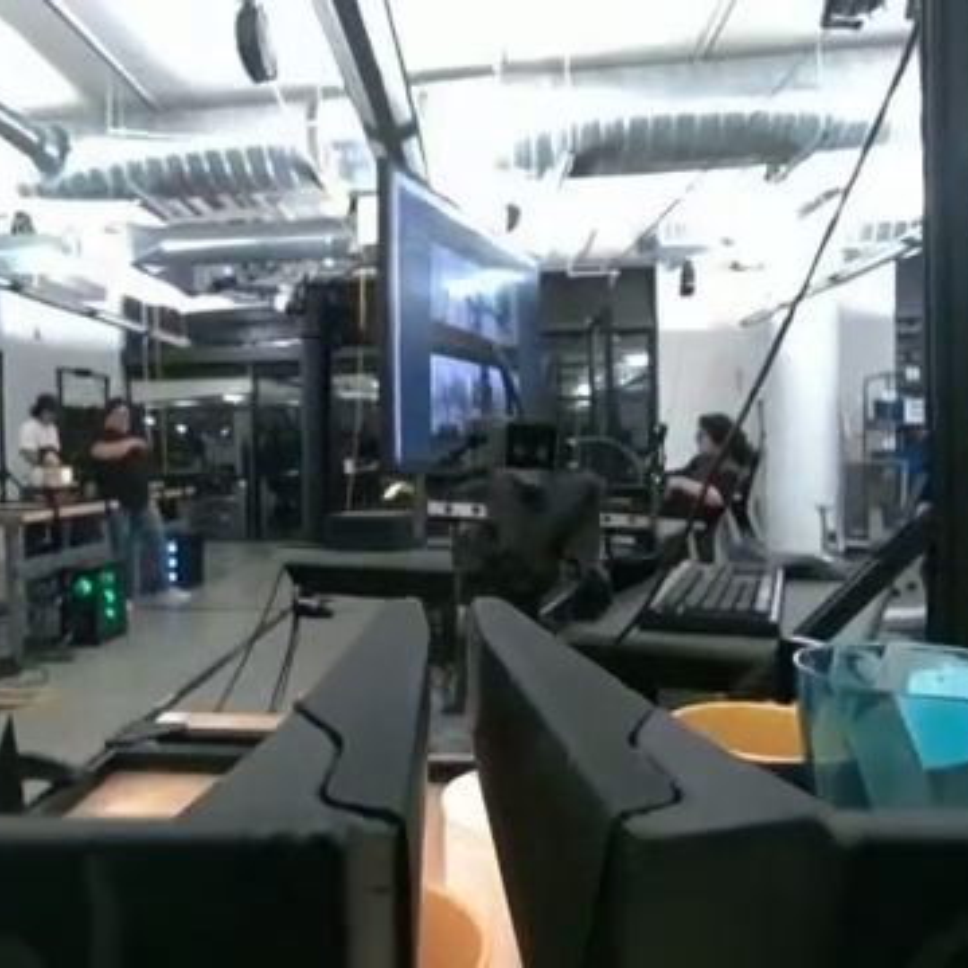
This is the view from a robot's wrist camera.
* **sideways and up-down TCP shift to the teal cup:** right 183 millimetres, down 121 millimetres
* **the teal cup along-axis offset from the gripper tips:** 156 millimetres
